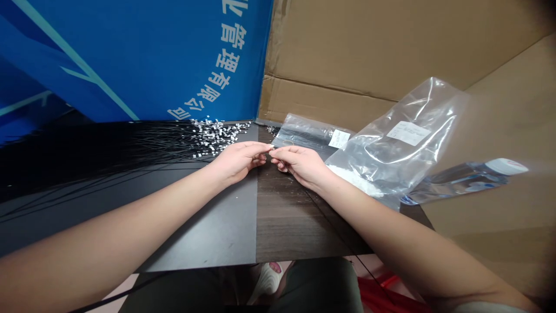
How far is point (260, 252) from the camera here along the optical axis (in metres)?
0.209

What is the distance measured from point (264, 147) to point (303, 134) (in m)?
0.196

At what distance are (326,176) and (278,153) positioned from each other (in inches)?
4.00

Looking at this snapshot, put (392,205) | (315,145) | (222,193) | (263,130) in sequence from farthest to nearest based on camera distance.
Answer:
(263,130) > (315,145) > (392,205) > (222,193)

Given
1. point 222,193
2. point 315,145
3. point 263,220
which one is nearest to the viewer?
point 263,220

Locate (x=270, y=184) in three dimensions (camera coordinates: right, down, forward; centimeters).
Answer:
(-0.4, 7.9, 30.3)

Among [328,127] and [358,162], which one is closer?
[358,162]

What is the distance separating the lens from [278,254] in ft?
0.699

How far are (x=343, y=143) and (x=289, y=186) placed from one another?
240mm

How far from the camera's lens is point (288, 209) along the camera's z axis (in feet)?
0.876

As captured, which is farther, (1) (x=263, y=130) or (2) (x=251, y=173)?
(1) (x=263, y=130)

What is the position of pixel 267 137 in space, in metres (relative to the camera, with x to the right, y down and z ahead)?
(-0.016, -0.080, 0.430)

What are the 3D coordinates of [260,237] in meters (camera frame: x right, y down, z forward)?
(-0.020, 0.171, 0.224)

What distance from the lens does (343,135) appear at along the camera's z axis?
1.366 ft

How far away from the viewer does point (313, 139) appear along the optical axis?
0.415 metres

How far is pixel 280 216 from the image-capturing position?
0.252 m

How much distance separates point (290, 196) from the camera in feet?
0.946

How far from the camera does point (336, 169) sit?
357 mm

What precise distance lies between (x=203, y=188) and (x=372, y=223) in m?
0.271

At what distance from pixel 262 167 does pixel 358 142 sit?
269mm

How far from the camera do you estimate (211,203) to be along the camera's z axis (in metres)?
0.252

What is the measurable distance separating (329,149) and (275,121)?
0.672ft
